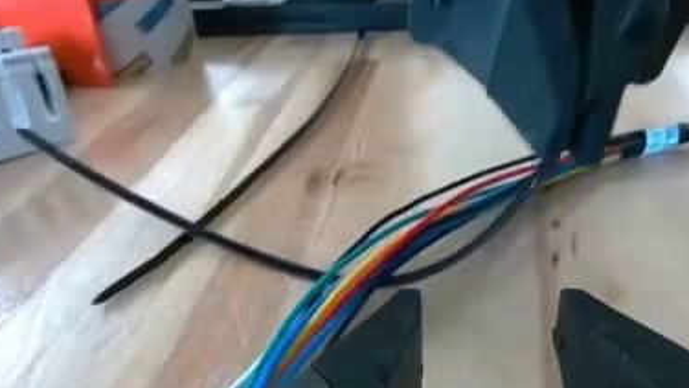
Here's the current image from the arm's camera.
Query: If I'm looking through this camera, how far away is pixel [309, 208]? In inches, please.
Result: 9.6 inches
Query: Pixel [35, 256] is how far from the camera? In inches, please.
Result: 9.4 inches
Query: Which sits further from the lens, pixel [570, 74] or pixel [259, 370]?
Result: pixel [259, 370]
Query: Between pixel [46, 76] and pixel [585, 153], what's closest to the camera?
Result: pixel [585, 153]
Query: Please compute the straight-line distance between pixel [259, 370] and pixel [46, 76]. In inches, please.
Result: 8.7 inches
